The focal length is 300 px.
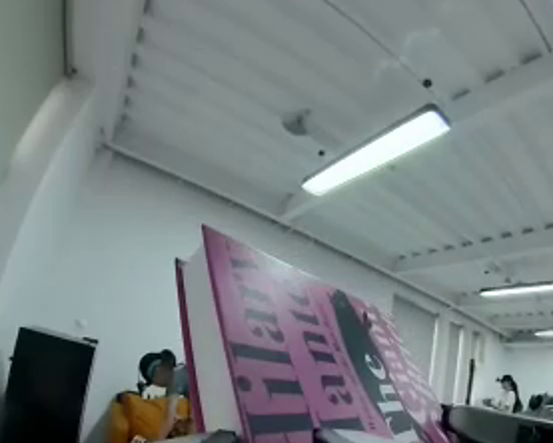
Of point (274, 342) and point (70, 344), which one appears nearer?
point (274, 342)

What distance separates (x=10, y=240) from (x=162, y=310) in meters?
1.361

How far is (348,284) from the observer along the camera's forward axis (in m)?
3.409

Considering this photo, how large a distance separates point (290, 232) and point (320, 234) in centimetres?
35.1

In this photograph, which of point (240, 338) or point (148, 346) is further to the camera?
point (148, 346)

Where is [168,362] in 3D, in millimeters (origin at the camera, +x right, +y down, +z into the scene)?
(-780, 983, 1915)

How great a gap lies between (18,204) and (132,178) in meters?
1.252

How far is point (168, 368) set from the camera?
188.7 cm

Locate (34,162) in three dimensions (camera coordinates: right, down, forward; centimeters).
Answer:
(-142.8, -41.3, 154.8)

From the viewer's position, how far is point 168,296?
8.174ft

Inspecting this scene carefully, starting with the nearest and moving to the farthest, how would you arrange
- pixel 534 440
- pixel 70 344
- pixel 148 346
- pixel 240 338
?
pixel 240 338, pixel 534 440, pixel 70 344, pixel 148 346

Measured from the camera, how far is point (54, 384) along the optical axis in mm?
1144

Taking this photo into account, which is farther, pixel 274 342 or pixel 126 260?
pixel 126 260

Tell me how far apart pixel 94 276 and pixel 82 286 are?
0.129 meters

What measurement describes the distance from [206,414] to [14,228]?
1.945 m

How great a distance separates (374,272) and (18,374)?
358.8 centimetres

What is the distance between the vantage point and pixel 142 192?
2662 millimetres

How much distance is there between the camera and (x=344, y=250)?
343.9cm

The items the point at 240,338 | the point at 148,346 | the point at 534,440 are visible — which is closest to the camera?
the point at 240,338

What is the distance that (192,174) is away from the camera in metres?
2.837

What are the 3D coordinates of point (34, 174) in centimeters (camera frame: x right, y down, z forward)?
(-141.9, -33.8, 153.7)

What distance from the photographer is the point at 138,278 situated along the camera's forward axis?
242.2 centimetres

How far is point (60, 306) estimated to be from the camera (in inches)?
80.54
